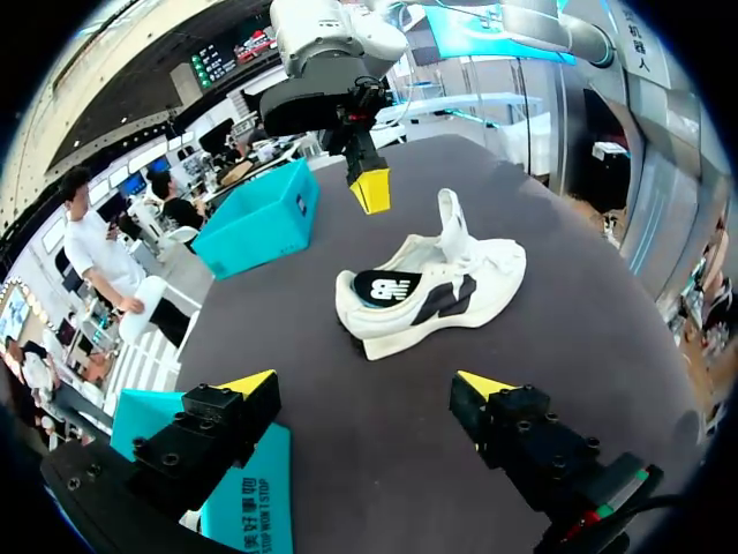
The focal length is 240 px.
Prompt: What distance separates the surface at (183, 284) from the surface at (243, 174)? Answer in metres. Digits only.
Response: 1.76

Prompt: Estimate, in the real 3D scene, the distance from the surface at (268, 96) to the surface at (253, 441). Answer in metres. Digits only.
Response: 0.25

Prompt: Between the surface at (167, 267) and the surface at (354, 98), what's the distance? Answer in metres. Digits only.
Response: 4.78

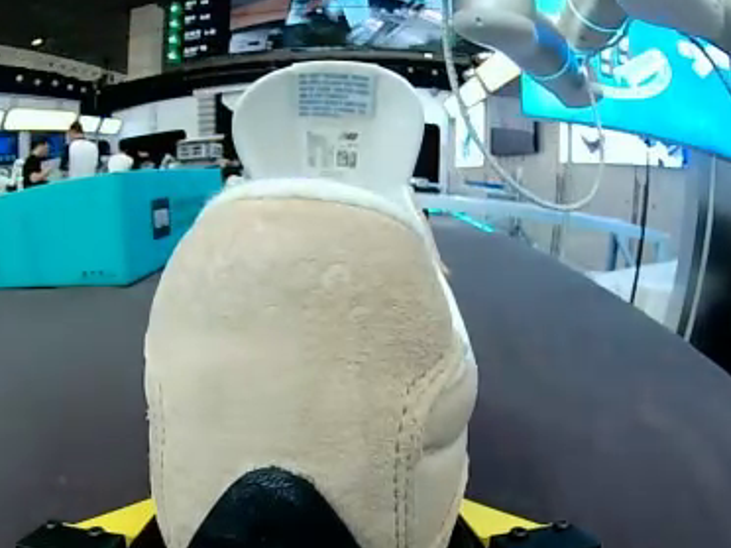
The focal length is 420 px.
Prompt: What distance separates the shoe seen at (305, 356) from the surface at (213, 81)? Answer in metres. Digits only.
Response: 7.62

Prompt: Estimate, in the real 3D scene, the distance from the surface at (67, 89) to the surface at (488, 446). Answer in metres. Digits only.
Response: 8.81

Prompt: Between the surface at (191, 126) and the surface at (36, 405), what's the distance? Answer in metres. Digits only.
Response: 7.41

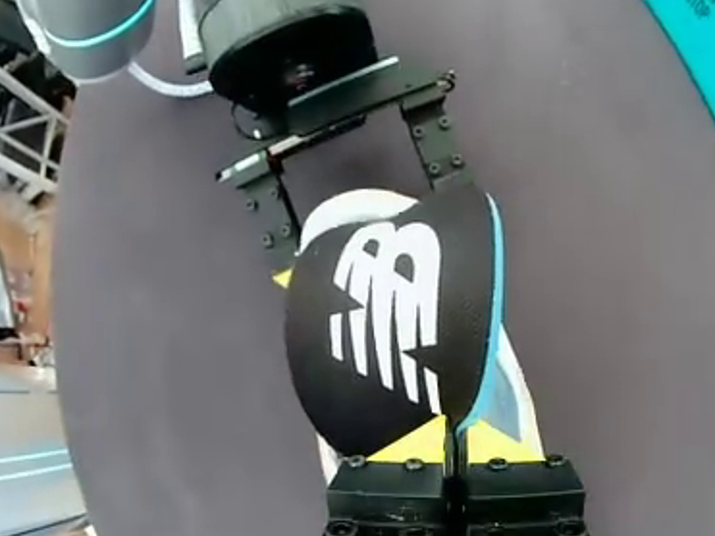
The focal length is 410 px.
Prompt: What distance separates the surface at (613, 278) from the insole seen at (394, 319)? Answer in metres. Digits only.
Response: 0.17

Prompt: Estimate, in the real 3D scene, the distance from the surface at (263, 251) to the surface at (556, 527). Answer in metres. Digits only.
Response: 0.25

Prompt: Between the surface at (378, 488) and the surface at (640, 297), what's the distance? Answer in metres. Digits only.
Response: 0.21

